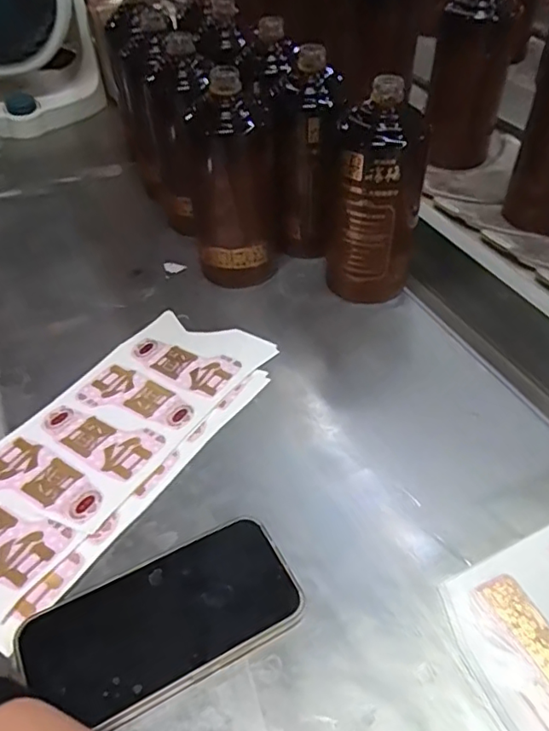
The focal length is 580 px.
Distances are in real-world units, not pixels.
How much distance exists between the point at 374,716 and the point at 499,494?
0.174 m

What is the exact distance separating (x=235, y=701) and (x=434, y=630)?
12.2cm

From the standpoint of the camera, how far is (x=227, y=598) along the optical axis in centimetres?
34.5

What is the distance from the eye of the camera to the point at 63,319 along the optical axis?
21.70 inches

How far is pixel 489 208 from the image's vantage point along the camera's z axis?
24.18 inches

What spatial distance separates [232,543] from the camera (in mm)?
373

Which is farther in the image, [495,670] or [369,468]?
[369,468]

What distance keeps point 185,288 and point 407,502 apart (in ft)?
1.004

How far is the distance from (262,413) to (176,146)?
299mm

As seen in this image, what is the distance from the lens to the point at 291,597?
343mm

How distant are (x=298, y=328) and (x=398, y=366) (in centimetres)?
9.7

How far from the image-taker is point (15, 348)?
1.692ft

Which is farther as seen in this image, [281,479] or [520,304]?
[520,304]

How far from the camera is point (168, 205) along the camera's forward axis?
635 millimetres

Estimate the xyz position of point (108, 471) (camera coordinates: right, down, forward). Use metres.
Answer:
(-0.119, 0.076, 0.414)

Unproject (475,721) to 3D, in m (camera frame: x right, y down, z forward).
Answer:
(0.108, 0.191, 0.310)

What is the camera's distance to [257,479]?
1.366 ft

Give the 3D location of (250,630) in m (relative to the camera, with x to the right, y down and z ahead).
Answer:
(-0.014, 0.152, 0.330)

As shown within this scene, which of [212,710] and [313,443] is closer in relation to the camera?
[212,710]

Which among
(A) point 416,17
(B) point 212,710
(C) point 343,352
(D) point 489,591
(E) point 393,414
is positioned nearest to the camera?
(B) point 212,710

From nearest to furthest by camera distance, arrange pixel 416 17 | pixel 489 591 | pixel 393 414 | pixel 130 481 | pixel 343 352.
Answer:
pixel 489 591 < pixel 130 481 < pixel 393 414 < pixel 343 352 < pixel 416 17

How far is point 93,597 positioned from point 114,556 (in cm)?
3.6

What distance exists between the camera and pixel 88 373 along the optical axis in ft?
1.594
